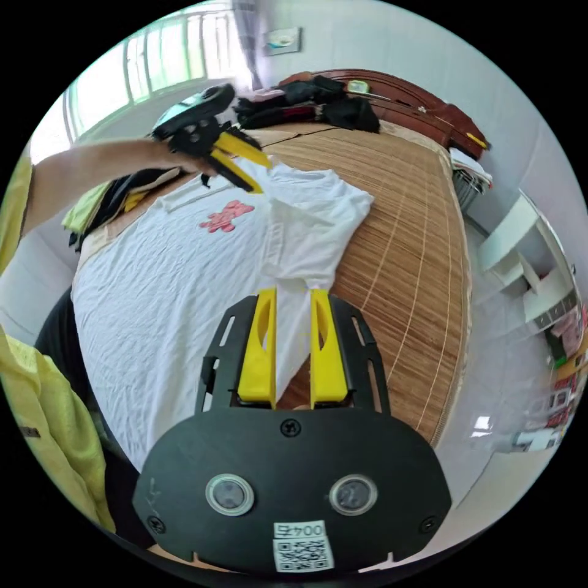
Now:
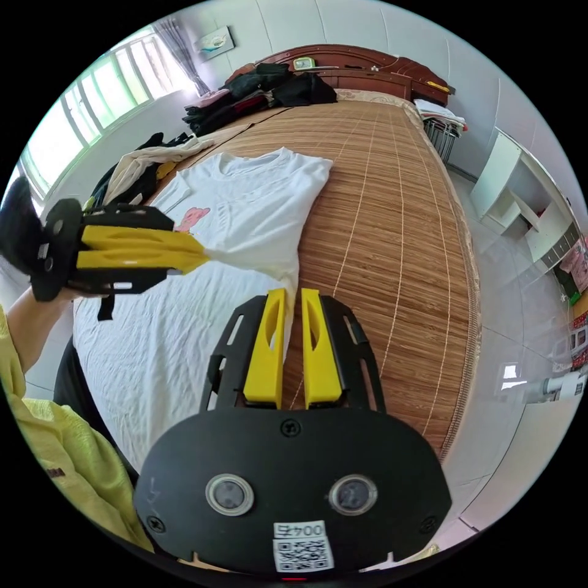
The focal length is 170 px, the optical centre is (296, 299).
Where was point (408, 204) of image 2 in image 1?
[427, 252]
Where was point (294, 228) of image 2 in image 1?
[335, 251]
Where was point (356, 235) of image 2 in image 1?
[383, 270]
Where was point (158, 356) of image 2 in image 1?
[179, 334]
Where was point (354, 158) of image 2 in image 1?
[389, 199]
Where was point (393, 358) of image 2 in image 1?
[396, 374]
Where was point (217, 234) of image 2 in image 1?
[261, 234]
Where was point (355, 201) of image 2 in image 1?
[386, 239]
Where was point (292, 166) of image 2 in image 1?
[336, 191]
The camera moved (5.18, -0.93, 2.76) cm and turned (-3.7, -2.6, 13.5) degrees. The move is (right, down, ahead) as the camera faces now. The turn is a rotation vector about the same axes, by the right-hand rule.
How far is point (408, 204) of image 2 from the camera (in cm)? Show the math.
Match in image 1: (427, 252)
Lens distortion: too large to triangulate
Depth by eye: about 21.5 cm
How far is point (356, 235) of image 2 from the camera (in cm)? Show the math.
Match in image 1: (383, 270)
Lens distortion: too large to triangulate
Depth by eye: about 20.5 cm
